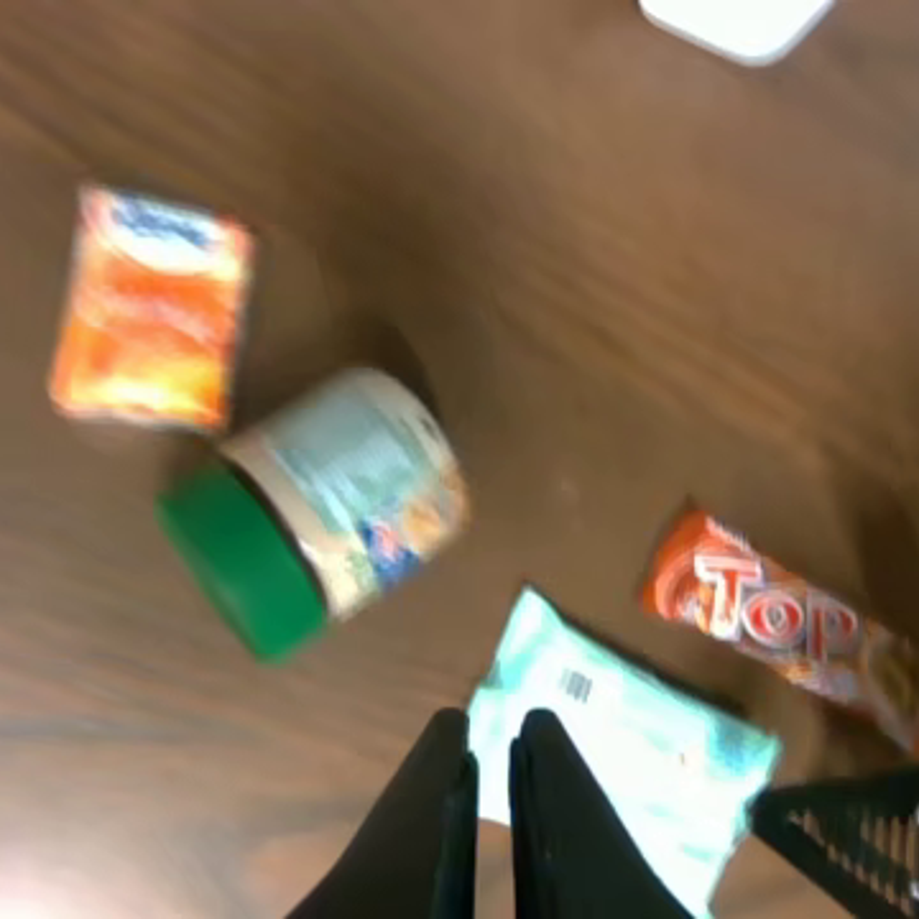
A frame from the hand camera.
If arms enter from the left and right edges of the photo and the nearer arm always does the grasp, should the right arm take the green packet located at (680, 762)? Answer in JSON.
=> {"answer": "yes"}
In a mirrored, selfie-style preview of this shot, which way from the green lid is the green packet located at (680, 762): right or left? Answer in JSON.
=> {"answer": "left"}
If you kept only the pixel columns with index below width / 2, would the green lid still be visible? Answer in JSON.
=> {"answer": "yes"}
